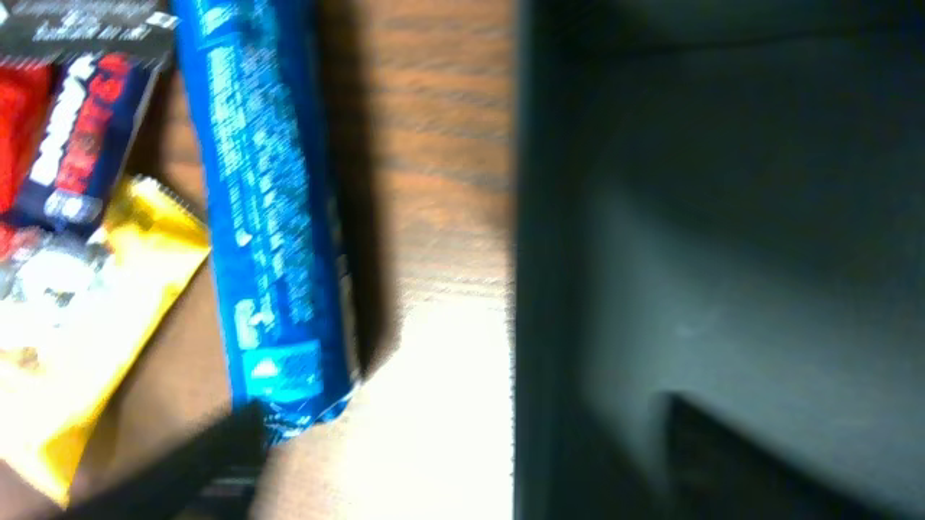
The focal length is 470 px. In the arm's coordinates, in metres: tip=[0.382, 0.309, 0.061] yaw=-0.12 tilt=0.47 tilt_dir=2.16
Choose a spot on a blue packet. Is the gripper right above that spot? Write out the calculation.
Blue packet: at (246, 51)
Where the gripper would land: (523, 345)
Offset right in the picture ≈ -0.072 m
Offset up in the picture ≈ 0.091 m
Picture right, in the arm's axes = (cos(yaw), sin(yaw)) = (cos(-0.12), sin(-0.12)) = (0.993, -0.120)
Picture up, in the arm's axes = (-sin(yaw), cos(yaw)) = (0.120, 0.993)
Move = offset right × picture right + offset up × picture up = -0.072 × (0.993, -0.120) + 0.091 × (0.120, 0.993) = (-0.061, 0.099) m
Target = tip + move = (0.382, 0.309) + (-0.061, 0.099) = (0.321, 0.408) m
Length of the move = √((-0.061)² + 0.099²) = 0.116 m
Lined up (within 0.02 m)? 0.116 ≥ 0.02, so no
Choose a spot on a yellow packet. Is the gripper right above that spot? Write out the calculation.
Yellow packet: at (91, 291)
Where the gripper would land: (523, 345)
Offset right in the picture ≈ -0.166 m
Offset up in the picture ≈ 0.014 m
Picture right, in the arm's axes = (cos(yaw), sin(yaw)) = (cos(-0.12), sin(-0.12)) = (0.993, -0.120)
Picture up, in the arm's axes = (-sin(yaw), cos(yaw)) = (0.120, 0.993)
Move = offset right × picture right + offset up × picture up = -0.166 × (0.993, -0.120) + 0.014 × (0.120, 0.993) = (-0.163, 0.034) m
Target = tip + move = (0.382, 0.309) + (-0.163, 0.034) = (0.219, 0.343) m
Length of the move = √((-0.163)² + 0.034²) = 0.167 m
Lined up (within 0.02 m)? 0.167 ≥ 0.02, so no
